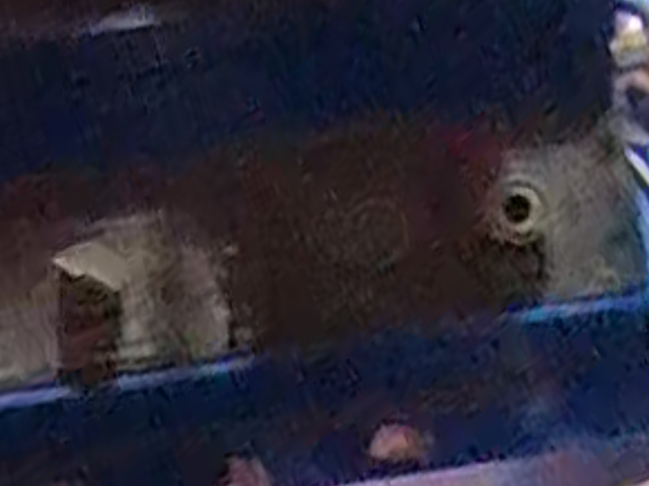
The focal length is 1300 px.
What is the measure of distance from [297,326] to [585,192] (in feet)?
0.441

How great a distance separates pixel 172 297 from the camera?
0.526m

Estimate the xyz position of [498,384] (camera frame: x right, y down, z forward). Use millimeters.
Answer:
(74, 60, 554)

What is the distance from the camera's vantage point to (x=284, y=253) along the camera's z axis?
528 mm

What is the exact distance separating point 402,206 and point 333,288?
0.045 m

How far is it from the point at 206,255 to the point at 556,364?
15.6 centimetres

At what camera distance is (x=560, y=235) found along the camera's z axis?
0.548 metres

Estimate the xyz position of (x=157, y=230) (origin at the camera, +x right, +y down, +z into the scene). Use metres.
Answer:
(-0.067, -0.005, 0.515)

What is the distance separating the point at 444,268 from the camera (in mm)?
545

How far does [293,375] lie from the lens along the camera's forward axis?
0.547 meters

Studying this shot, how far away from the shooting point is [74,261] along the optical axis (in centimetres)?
51.4

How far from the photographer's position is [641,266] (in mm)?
561

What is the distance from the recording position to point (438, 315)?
21.55 inches

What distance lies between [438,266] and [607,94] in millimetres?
101

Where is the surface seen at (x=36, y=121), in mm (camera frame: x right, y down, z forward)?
(-119, -50, 531)

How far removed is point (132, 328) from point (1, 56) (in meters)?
0.122

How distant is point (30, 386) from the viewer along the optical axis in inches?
21.12

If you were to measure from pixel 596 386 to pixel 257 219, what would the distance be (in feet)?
0.546
